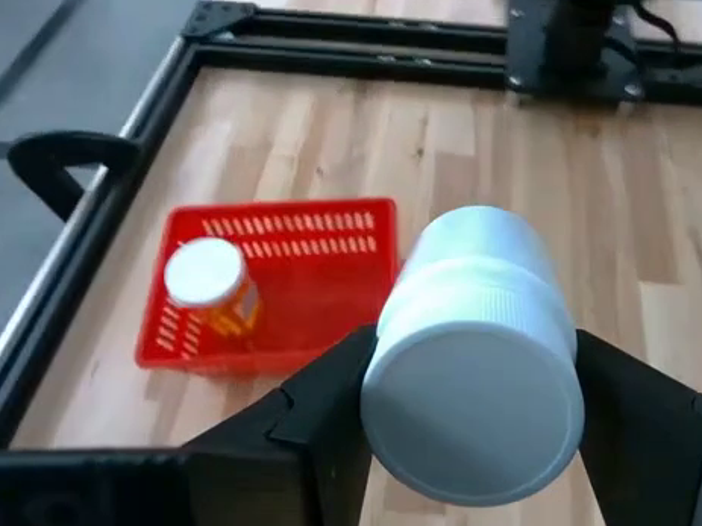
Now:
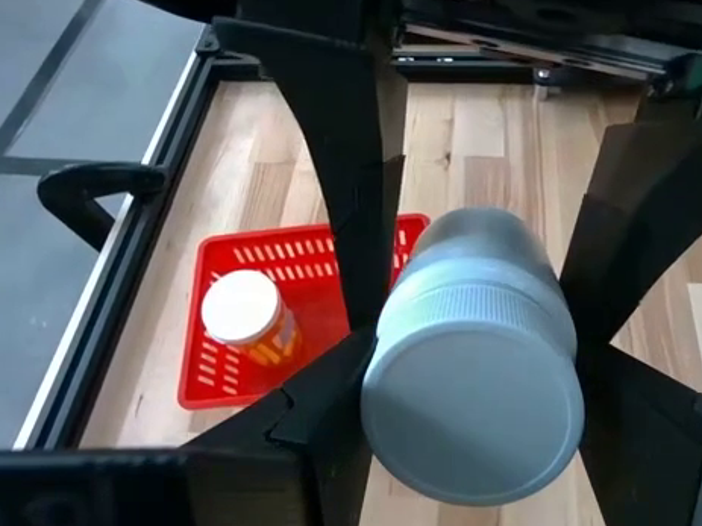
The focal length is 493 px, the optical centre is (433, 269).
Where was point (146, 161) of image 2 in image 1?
[122, 134]
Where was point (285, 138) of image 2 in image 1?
[263, 124]
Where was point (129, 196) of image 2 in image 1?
[102, 168]
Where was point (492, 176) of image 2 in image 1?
[461, 173]
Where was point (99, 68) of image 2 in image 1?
[82, 58]
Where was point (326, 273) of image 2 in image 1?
[294, 251]
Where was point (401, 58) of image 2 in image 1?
[381, 56]
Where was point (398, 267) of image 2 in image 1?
[363, 250]
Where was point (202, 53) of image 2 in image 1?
[187, 38]
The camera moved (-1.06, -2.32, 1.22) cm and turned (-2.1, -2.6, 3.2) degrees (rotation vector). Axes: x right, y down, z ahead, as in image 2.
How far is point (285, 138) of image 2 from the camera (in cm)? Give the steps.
Same point in image 1: (263, 124)
Lens distortion: small
With the camera's turn undone = (263, 124) rotated by (2.1, 2.6, -3.2) degrees = (278, 116)
Disparity in y = 116 − 138 = -22 px
Pixels from centre = 116 − 269 = -153 px
Depth = (focal length × move down − pixels from centre × move ahead) ÷ disparity = (493 × (-2.32) − (-153) × 1.22) ÷ (-22) = (-1143.76 − (-186.66)) ÷ (-22) = -957.1 ÷ (-22) = 43.5 cm
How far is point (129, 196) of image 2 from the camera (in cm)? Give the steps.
Same point in image 1: (102, 168)
Lens distortion: small
With the camera's turn undone = (102, 168) rotated by (2.1, 2.6, -3.2) degrees = (126, 170)
Disparity in y = 170 − 196 = -26 px
Pixels from centre = 170 − 269 = -99 px
Depth = (focal length × move down − pixels from centre × move ahead) ÷ disparity = (493 × (-2.32) − (-99) × 1.22) ÷ (-26) = (-1143.76 − (-120.78)) ÷ (-26) = -1022.98 ÷ (-26) = 39.3 cm
